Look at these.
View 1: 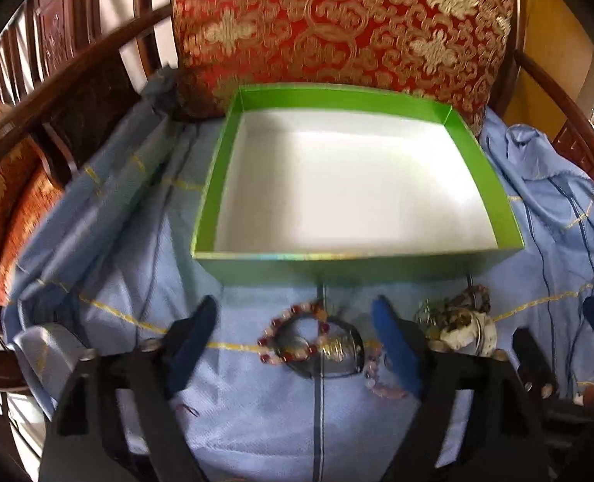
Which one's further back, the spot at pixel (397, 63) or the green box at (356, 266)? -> The spot at pixel (397, 63)
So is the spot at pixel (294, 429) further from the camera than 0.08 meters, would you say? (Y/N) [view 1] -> Y
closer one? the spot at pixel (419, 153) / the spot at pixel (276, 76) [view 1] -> The spot at pixel (276, 76)
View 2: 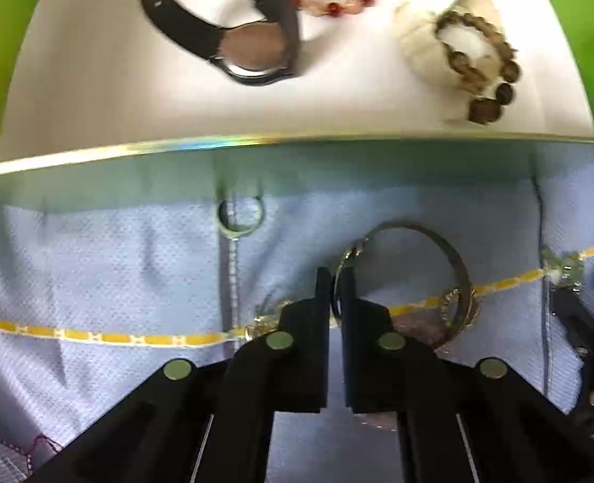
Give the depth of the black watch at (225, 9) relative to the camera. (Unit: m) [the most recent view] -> 0.126 meters
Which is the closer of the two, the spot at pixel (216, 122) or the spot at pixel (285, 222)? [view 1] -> The spot at pixel (285, 222)
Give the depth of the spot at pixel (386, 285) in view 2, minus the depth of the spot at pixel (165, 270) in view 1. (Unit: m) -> -0.068 meters
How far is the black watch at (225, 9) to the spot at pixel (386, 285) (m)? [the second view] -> 0.149 meters
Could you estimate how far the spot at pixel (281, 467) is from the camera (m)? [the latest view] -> 0.124 meters
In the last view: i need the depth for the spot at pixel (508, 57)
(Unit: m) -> 0.116 meters
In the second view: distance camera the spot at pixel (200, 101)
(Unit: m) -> 0.126 meters
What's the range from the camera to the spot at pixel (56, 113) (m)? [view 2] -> 0.116 meters
